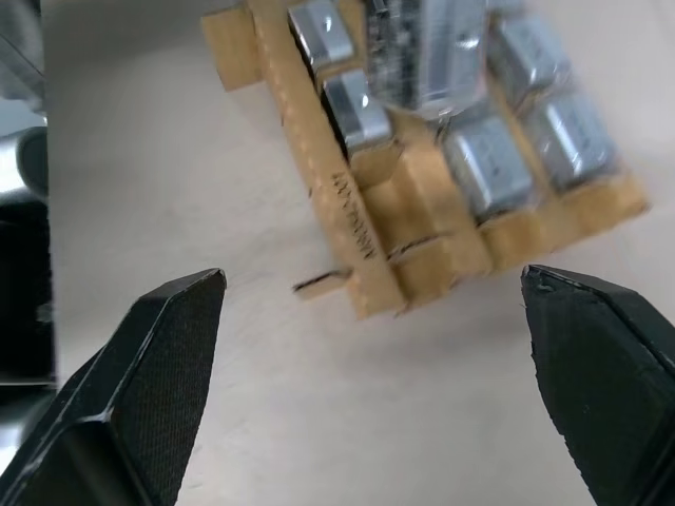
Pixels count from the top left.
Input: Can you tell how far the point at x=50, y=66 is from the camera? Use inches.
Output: 10.1 inches
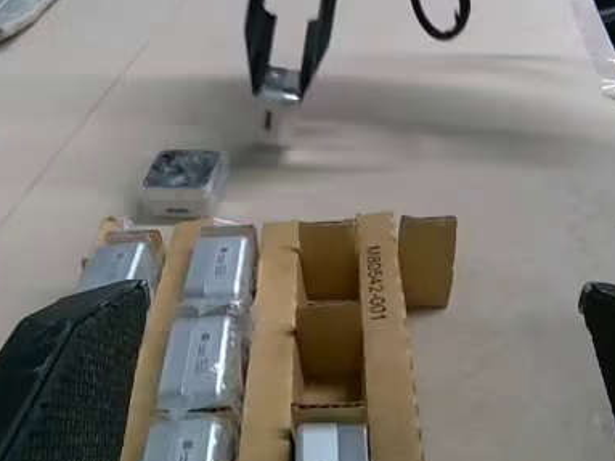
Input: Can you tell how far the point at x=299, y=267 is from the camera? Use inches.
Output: 10.8 inches
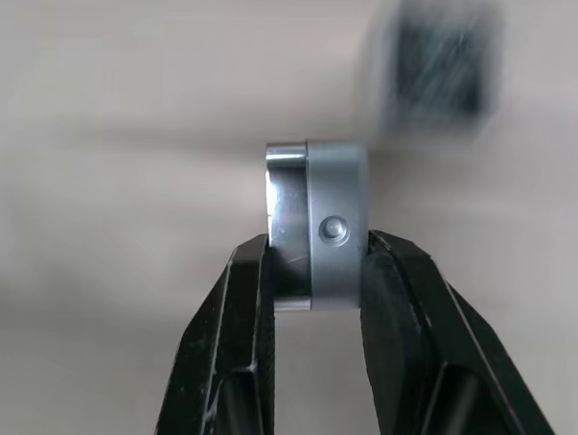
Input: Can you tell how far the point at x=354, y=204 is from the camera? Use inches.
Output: 3.4 inches
